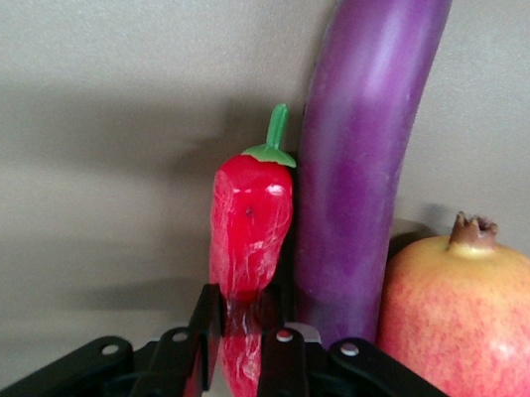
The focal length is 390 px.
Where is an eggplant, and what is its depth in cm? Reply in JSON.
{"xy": [384, 30], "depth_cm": 12.2}
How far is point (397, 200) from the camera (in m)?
0.186
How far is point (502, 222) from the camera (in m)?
0.208
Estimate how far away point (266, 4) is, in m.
0.147
